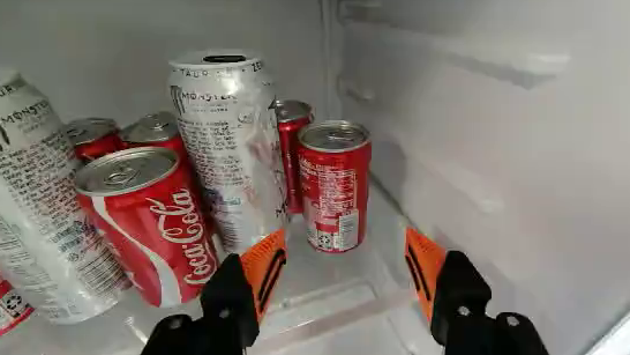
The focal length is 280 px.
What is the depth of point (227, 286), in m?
0.125
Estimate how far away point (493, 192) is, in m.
0.182
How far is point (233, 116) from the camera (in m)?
0.172
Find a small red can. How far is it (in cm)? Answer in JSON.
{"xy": [335, 187], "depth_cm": 20.7}
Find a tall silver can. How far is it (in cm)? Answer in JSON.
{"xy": [227, 149], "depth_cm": 18.0}
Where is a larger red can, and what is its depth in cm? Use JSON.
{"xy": [150, 229], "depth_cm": 16.0}
